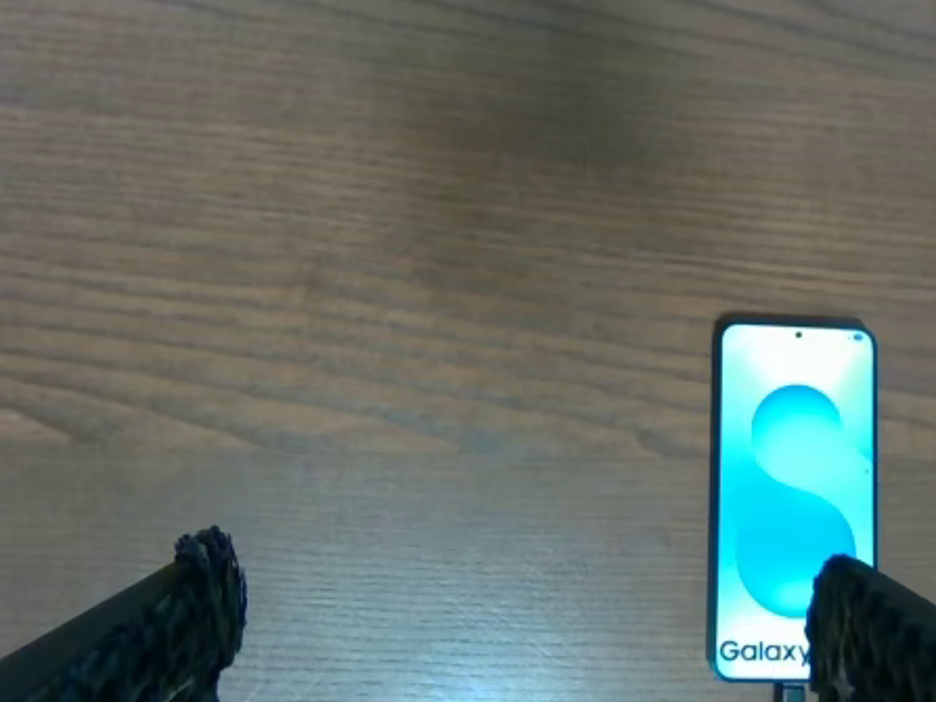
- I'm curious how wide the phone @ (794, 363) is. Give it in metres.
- 0.076 m
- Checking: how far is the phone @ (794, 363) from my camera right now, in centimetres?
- 30.6 cm
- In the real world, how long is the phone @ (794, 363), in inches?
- 6.3 in
